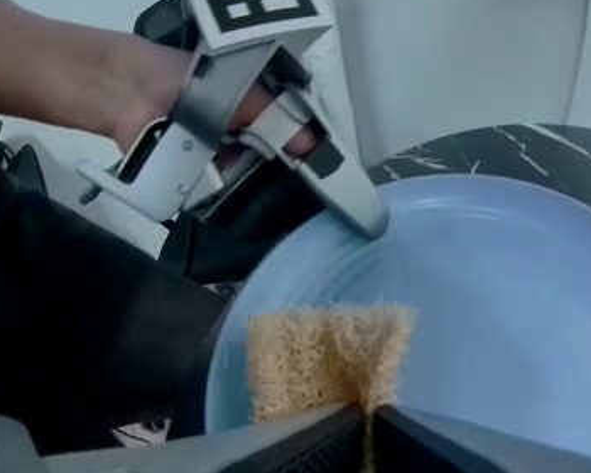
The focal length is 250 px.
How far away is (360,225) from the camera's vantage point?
160mm

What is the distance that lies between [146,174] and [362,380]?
14.9 centimetres

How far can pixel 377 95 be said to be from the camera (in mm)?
826

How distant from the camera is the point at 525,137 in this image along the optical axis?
229mm

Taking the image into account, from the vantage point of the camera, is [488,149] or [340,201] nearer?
[340,201]

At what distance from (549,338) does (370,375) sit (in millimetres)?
102

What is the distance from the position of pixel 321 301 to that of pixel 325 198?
64 millimetres

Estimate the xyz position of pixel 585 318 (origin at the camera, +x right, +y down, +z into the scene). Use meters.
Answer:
(0.154, 0.041, 0.076)

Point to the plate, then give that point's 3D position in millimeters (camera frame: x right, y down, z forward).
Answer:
[554,333], at (135, 49, 83)

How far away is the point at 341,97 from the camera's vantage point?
2.284 feet

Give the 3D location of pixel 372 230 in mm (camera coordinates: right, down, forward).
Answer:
(50, -5, 163)

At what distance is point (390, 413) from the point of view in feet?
0.265

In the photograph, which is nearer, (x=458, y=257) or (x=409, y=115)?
(x=458, y=257)

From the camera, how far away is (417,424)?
0.066m

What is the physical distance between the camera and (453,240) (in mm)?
145

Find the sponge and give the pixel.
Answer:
(313, 360)

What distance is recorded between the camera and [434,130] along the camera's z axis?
2.135 feet

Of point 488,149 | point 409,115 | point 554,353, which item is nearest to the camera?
point 554,353

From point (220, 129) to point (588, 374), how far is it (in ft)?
0.722
